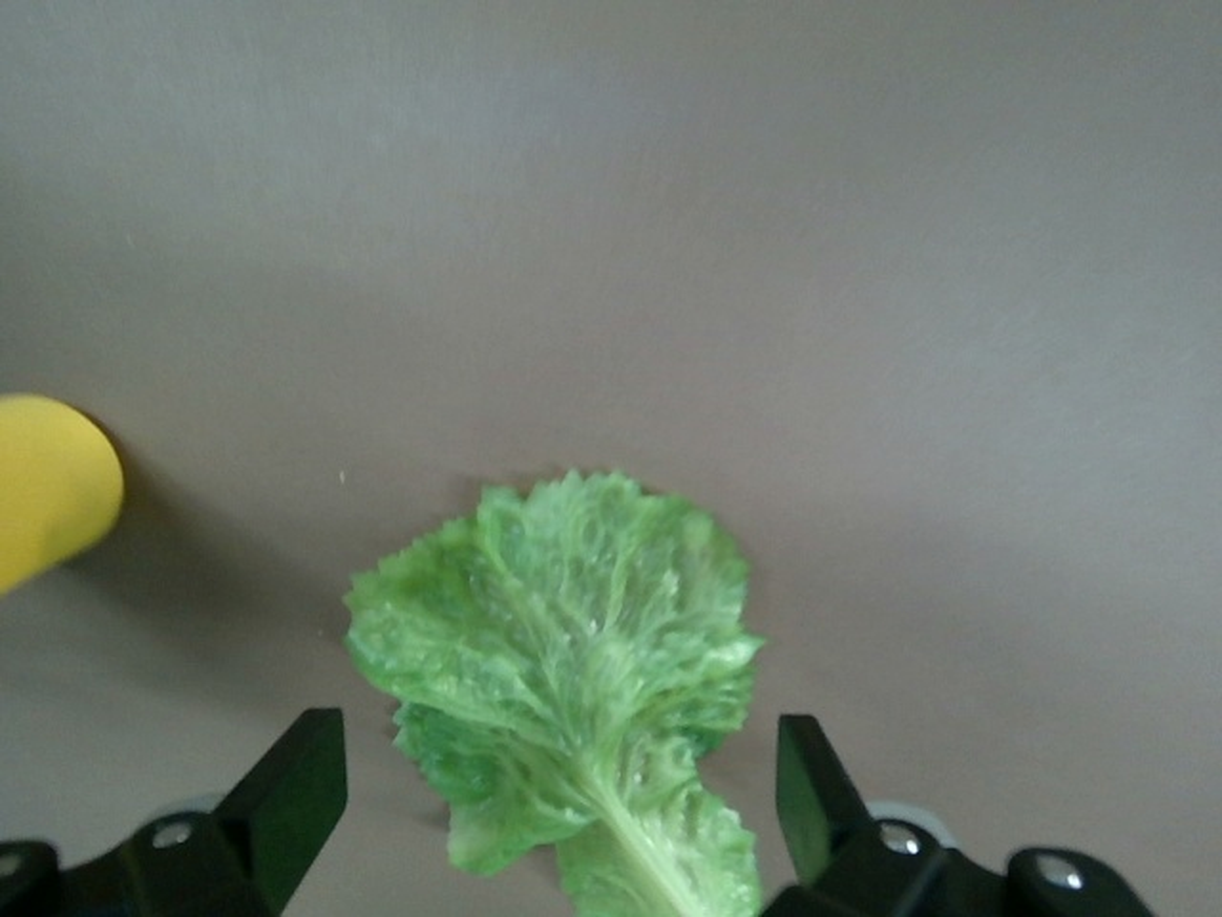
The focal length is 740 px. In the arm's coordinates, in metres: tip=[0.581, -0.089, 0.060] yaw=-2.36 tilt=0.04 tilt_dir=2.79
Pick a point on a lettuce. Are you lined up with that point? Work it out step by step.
Lettuce: at (562, 648)
Where the gripper would land: (572, 652)
Error right in the image ≈ -0.003 m
Error up in the image ≈ 0.001 m
Image right, in the arm's axes = (cos(yaw), sin(yaw)) = (cos(-2.36), sin(-2.36)) = (-0.710, -0.704)
Image up, in the arm's axes = (-sin(yaw), cos(yaw)) = (0.704, -0.710)
Move = error right · image right + error up · image up = -0.003 · (-0.710, -0.704) + 0.001 · (0.704, -0.710) = (0.003, 0.001) m
New position = tip + move = (0.581, -0.089) + (0.003, 0.001) = (0.584, -0.088) m
Length of the move = √(0.003² + 0.001²) = 0.003 m
Lined up (within 0.02 m)? 0.003 < 0.02, so yes
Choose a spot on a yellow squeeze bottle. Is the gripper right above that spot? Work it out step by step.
Yellow squeeze bottle: at (62, 476)
Where the gripper would land: (572, 652)
Error right in the image ≈ -0.130 m
Error up in the image ≈ 0.053 m
Image right, in the arm's axes = (cos(yaw), sin(yaw)) = (cos(-2.36), sin(-2.36)) = (-0.710, -0.704)
Image up, in the arm's axes = (-sin(yaw), cos(yaw)) = (0.704, -0.710)
Move = error right · image right + error up · image up = -0.130 · (-0.710, -0.704) + 0.053 · (0.704, -0.710) = (0.130, 0.054) m
New position = tip + move = (0.581, -0.089) + (0.130, 0.054) = (0.711, -0.035) m
Length of the move = √(0.130² + 0.054²) = 0.141 m
Lined up (within 0.02 m)? 0.141 ≥ 0.02, so no
